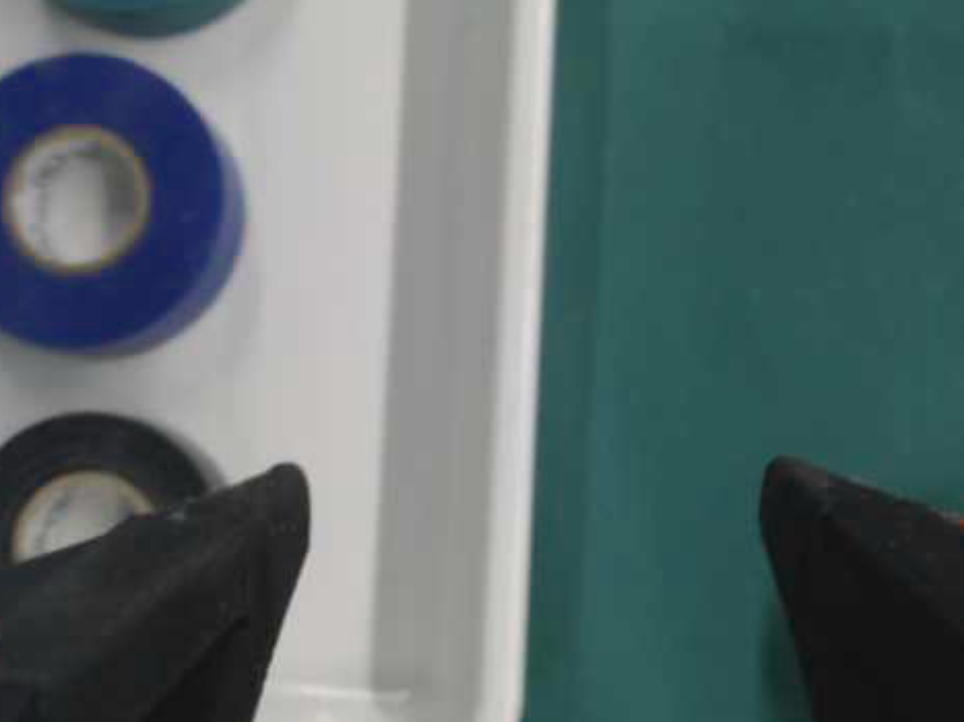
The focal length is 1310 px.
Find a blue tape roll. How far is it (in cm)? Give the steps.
Location: (120, 300)
Endpoints: (87, 56), (87, 349)
Size in the image = 349 - 56 = 293 px
Actual size ~ 7.3 cm
Distance from the camera = focal length * actual size / size in the image = 1310 * 7.3 / 293 = 32.6 cm
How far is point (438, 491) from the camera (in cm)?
33.9
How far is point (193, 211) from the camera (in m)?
0.326
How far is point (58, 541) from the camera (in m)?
0.345
